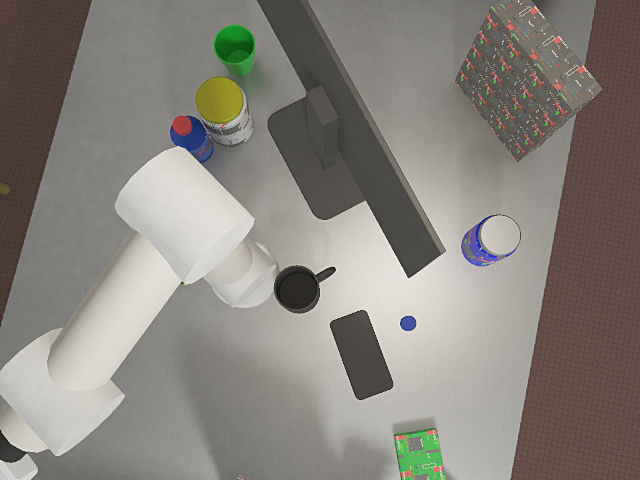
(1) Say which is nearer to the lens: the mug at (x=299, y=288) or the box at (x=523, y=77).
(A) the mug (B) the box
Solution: (B)
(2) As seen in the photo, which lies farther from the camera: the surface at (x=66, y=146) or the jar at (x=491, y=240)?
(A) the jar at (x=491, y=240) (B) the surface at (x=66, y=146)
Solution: (B)
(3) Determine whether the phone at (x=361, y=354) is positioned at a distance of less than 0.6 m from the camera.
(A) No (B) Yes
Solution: (A)
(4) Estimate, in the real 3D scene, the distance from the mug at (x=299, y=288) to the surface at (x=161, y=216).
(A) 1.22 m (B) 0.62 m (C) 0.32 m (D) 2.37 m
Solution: (B)
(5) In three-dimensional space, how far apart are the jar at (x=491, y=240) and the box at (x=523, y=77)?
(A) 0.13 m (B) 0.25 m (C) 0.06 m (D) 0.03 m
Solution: (B)
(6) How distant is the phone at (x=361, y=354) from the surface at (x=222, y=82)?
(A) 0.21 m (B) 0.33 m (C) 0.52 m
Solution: (C)
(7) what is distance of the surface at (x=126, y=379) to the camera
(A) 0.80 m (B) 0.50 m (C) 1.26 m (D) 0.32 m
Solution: (C)
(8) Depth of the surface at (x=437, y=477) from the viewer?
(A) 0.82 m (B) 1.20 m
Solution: (B)
